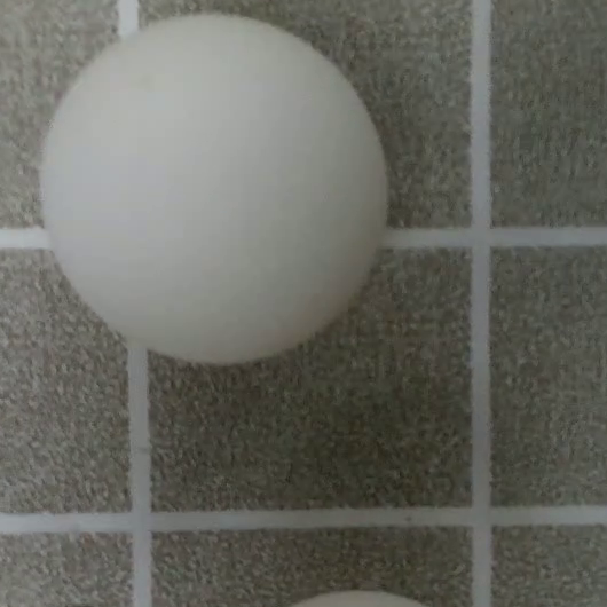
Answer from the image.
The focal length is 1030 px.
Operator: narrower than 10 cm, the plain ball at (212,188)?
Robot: yep
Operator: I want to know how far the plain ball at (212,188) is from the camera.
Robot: roughly 10.8 cm
